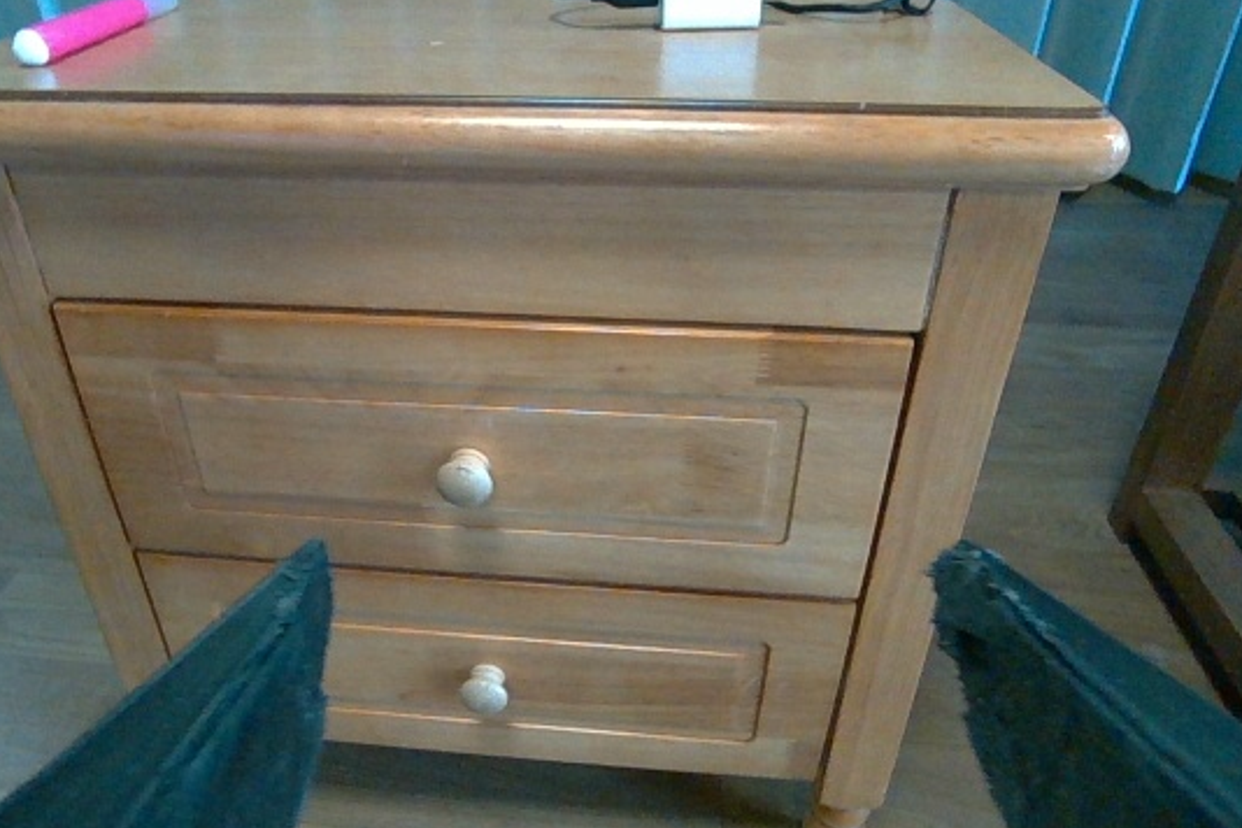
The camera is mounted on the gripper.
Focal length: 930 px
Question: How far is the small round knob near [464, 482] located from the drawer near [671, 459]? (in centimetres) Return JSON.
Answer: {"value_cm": 9.5}

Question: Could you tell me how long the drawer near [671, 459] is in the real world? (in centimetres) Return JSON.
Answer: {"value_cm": 37.5}

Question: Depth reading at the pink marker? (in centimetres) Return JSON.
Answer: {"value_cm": 43.8}

